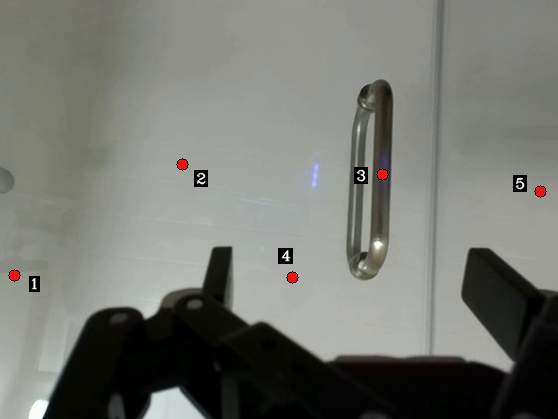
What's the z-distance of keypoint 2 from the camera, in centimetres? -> 115.4 centimeters
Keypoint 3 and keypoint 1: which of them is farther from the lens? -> keypoint 1
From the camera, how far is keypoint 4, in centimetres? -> 113.2 centimeters
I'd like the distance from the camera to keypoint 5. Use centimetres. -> 114.5 centimeters
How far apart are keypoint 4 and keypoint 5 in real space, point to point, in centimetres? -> 70.1 centimeters
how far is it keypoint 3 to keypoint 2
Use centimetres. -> 80.5 centimeters
